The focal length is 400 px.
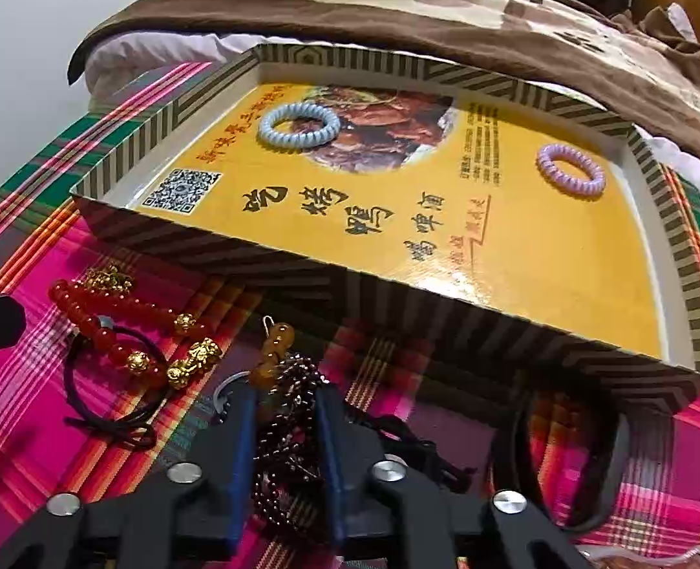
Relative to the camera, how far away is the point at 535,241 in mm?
194

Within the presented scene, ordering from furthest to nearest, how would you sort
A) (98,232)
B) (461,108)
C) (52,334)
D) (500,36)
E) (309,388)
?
1. (500,36)
2. (461,108)
3. (98,232)
4. (52,334)
5. (309,388)

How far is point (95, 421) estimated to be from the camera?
4.98 inches

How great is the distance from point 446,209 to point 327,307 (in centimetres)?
8.8

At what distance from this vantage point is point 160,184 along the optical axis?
0.725 feet

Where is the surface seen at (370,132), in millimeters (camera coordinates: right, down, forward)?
(16, -101, 252)

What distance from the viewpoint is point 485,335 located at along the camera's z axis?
0.139m

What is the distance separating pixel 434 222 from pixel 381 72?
0.569 feet

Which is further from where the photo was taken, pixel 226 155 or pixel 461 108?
pixel 461 108

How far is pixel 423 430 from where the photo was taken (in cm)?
13.7

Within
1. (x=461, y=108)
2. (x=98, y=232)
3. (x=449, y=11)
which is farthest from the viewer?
(x=449, y=11)

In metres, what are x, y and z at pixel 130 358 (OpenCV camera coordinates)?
(-0.083, 0.029, 0.135)

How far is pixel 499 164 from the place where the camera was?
236 millimetres

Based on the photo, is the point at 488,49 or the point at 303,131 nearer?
the point at 303,131

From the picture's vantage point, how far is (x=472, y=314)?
13.3 centimetres

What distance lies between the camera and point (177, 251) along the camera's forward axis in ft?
0.554

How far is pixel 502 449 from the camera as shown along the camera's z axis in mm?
123

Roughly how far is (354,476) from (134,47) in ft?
2.429

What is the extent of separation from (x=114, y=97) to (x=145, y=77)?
5.0 cm

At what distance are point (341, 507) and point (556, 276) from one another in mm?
160

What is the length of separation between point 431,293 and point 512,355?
0.045 m

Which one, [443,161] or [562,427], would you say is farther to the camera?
[443,161]

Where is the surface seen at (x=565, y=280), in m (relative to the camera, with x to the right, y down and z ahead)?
(0.110, -0.003, 0.180)
